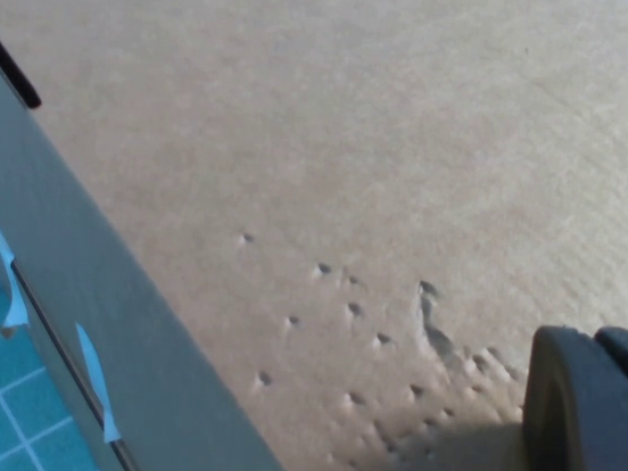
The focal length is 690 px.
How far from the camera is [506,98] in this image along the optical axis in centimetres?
21.0

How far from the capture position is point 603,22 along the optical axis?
244mm

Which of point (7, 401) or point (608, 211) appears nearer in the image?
point (608, 211)

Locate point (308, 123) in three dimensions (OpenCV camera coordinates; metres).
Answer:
(-0.001, -0.032, 0.195)

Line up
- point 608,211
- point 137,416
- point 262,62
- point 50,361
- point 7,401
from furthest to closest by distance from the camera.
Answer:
point 7,401 > point 50,361 > point 137,416 > point 262,62 > point 608,211

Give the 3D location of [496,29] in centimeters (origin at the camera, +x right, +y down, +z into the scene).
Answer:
(6.2, -7.0, 23.5)

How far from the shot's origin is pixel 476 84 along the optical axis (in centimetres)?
21.3

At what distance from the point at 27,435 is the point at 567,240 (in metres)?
0.375

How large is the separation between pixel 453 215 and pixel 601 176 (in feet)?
0.153

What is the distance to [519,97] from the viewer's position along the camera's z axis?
8.29 inches

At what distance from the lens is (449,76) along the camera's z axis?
21.5cm

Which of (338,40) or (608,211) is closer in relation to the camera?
(608,211)

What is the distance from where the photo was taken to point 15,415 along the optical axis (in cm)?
44.2

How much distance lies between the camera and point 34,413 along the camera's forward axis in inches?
17.49

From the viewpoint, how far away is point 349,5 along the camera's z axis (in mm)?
238

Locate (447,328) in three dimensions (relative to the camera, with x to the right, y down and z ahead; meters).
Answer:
(0.030, 0.021, 0.153)

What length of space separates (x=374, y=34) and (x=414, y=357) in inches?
4.77

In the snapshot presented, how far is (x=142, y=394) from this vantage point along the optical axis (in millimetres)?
212

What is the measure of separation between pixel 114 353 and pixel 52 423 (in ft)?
0.830

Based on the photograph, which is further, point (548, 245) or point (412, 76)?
point (412, 76)

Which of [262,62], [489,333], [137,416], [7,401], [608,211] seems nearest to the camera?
[489,333]

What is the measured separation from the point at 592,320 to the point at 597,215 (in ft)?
0.114

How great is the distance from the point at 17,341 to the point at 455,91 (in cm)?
38.1
